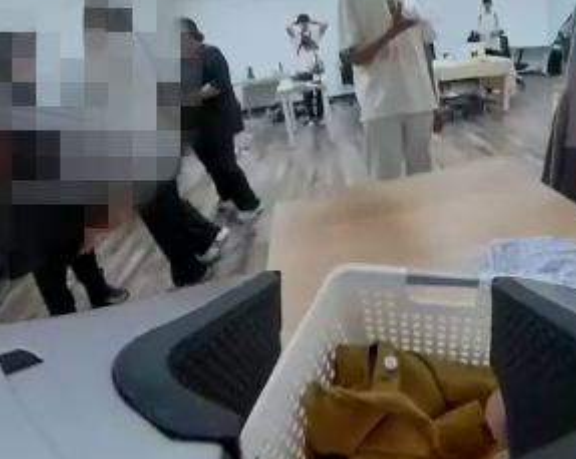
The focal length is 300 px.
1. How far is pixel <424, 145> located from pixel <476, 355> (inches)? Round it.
distance from pixel <424, 145> to pixel <476, 355> is roughly 48in
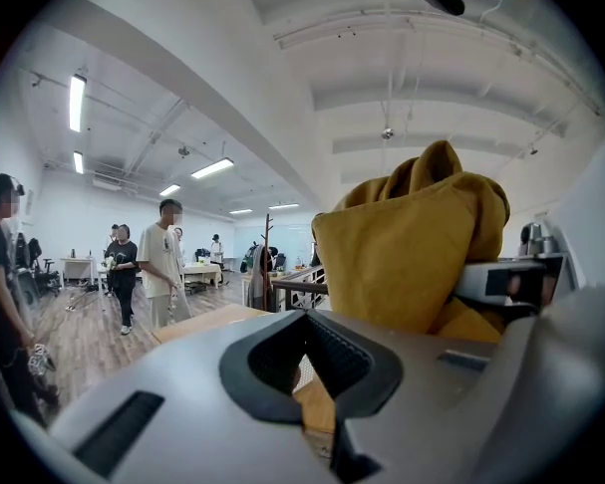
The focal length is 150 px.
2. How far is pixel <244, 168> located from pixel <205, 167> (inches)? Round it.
distance from pixel <244, 168> to pixel <205, 167> is roughly 64in
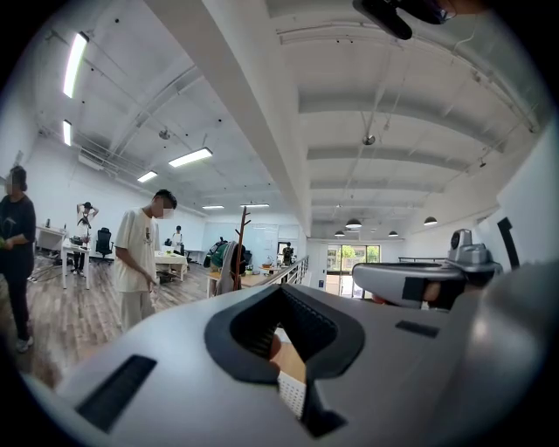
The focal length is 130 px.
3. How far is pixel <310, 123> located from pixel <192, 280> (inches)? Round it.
distance from pixel <310, 123> to pixel <192, 280> is roughly 198in
